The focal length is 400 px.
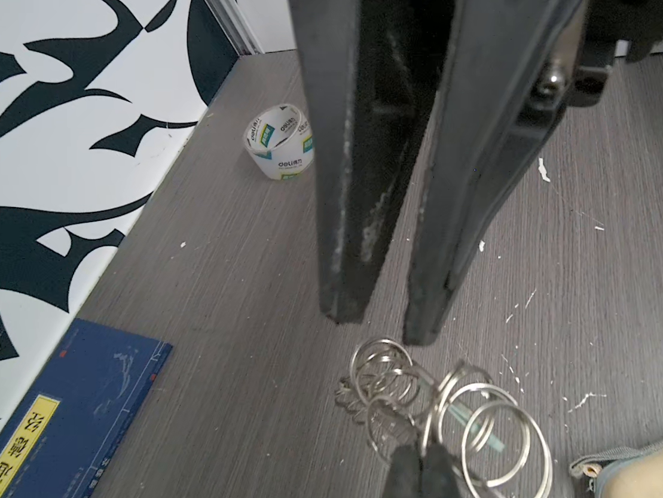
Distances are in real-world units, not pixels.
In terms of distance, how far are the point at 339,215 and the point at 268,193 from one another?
1.620ft

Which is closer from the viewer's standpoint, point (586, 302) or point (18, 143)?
point (586, 302)

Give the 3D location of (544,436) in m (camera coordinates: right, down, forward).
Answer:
(0.164, 0.135, 0.283)

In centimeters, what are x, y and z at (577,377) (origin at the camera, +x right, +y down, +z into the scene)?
(19.8, 9.8, 29.1)

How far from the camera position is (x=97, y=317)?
567mm

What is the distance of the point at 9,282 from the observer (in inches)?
22.25

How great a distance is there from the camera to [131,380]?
473 millimetres

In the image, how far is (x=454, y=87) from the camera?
0.221 feet

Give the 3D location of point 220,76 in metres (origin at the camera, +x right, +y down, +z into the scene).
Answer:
(-0.195, -0.302, 0.807)

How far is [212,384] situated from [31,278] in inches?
11.54

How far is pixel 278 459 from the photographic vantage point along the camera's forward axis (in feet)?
1.211

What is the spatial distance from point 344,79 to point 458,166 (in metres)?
0.028

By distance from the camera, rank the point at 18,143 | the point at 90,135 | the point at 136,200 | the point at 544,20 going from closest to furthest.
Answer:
the point at 544,20, the point at 18,143, the point at 90,135, the point at 136,200

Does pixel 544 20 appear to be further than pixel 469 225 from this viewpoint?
No

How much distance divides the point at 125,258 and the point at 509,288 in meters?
0.503

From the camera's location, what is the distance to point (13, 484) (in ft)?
1.511

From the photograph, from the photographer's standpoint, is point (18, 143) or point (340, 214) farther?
point (18, 143)

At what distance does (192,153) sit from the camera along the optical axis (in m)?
0.693

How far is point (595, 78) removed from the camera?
0.318 feet

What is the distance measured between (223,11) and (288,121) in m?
0.351

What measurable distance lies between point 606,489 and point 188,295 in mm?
456

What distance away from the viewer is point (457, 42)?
6.6 cm

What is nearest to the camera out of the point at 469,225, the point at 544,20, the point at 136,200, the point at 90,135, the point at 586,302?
the point at 544,20
